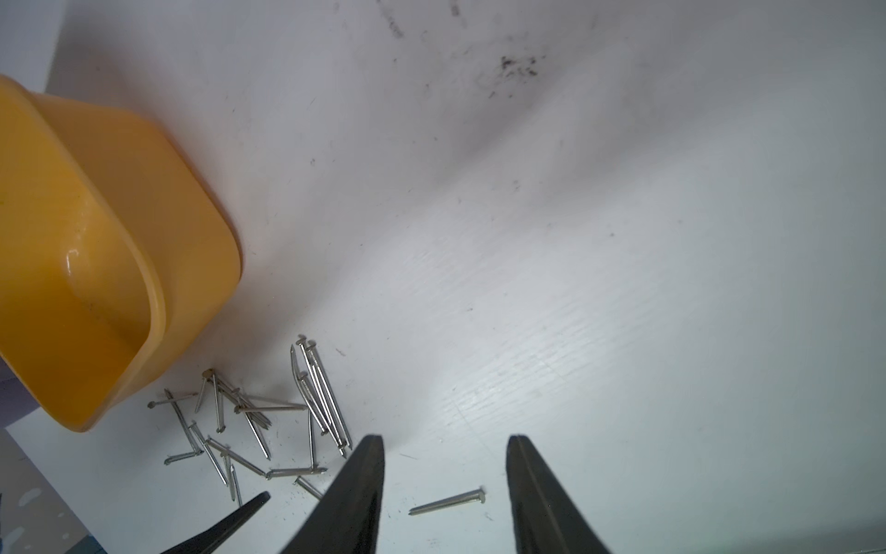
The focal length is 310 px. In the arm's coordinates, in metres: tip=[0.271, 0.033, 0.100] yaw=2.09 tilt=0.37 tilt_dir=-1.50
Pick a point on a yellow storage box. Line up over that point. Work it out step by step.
Yellow storage box: at (97, 335)
Going straight down, the gripper lands at: (500, 319)
Error right in the picture: about -0.383 m
Error up in the picture: about -0.069 m
Picture right, in the arm's axes = (cos(yaw), sin(yaw)) = (cos(2.09), sin(2.09)) = (-0.496, 0.868)
Picture up, in the arm's axes = (-sin(yaw), cos(yaw)) = (-0.868, -0.496)
Move = error right * picture right + error up * picture up = -0.383 * (-0.496, 0.868) + (-0.069) * (-0.868, -0.496) = (0.250, -0.298) m
Goal = tip + move = (0.271, 0.033) + (0.250, -0.298) = (0.521, -0.265) m
Length of the move = sqrt(0.250^2 + (-0.298)^2) = 0.389 m
Lined up before the move (within 0.02 m)? 0.389 >= 0.02, so no
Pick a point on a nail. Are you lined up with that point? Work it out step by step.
Nail: at (475, 495)
Going straight down, the gripper lands at: (500, 319)
Error right in the picture: about -0.010 m
Error up in the picture: about -0.132 m
Picture right, in the arm's axes = (cos(yaw), sin(yaw)) = (cos(2.09), sin(2.09)) = (-0.496, 0.868)
Picture up, in the arm's axes = (-sin(yaw), cos(yaw)) = (-0.868, -0.496)
Move = error right * picture right + error up * picture up = -0.010 * (-0.496, 0.868) + (-0.132) * (-0.868, -0.496) = (0.120, 0.057) m
Goal = tip + move = (0.271, 0.033) + (0.120, 0.057) = (0.391, 0.090) m
Length of the move = sqrt(0.120^2 + 0.057^2) = 0.133 m
Lined up (within 0.02 m)? 0.133 >= 0.02, so no
